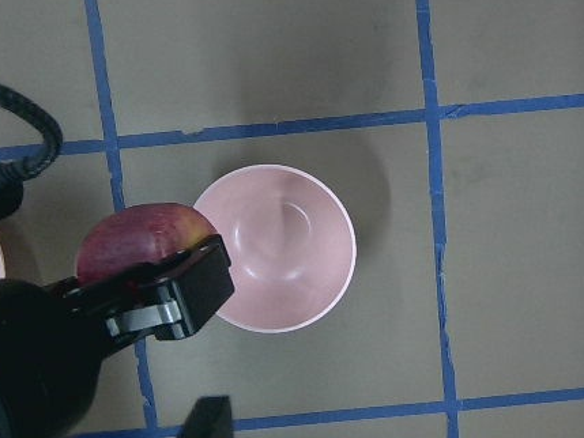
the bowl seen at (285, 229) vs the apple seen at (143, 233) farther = The bowl
